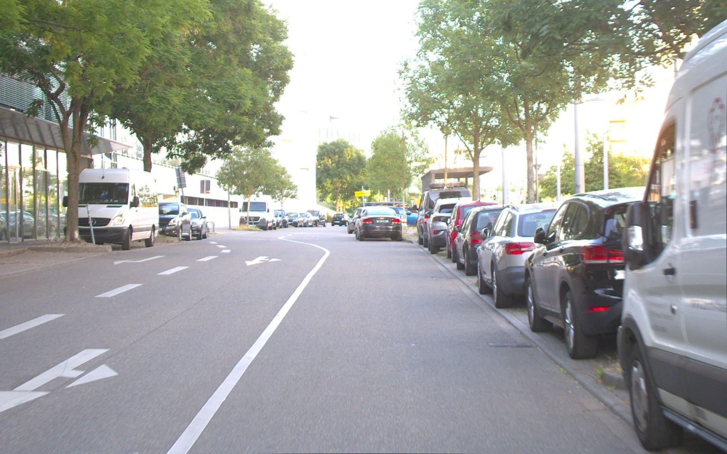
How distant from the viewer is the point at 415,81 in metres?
35.6

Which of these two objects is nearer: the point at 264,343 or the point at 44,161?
the point at 264,343

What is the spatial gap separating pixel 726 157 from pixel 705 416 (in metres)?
1.49

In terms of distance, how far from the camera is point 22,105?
1761 inches

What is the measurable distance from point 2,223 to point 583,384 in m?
34.0

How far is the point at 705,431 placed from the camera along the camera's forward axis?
6.81 metres

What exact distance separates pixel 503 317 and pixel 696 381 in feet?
35.3

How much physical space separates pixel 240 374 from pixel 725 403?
621 cm

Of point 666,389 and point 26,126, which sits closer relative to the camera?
point 666,389

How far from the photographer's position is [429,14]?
118 feet

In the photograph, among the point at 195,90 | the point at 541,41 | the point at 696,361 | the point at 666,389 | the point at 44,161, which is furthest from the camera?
the point at 44,161

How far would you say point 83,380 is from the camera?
11.2 metres

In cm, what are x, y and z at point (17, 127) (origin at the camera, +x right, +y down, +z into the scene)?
(-1176, -325, 4448)

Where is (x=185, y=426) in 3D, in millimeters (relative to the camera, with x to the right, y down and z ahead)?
(-1228, 1422, 9084)

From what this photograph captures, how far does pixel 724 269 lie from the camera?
6097 mm

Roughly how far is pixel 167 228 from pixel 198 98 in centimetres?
967

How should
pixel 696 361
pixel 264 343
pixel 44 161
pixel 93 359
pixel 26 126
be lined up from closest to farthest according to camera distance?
pixel 696 361 < pixel 93 359 < pixel 264 343 < pixel 26 126 < pixel 44 161

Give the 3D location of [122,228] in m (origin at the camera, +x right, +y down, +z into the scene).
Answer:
(-7.20, 0.18, 39.13)

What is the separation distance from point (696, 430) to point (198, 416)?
391cm

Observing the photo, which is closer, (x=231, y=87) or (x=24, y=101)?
(x=231, y=87)

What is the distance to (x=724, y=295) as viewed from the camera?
20.0 feet

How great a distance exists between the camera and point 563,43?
1009 cm

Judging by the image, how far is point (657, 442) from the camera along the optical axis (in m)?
7.84
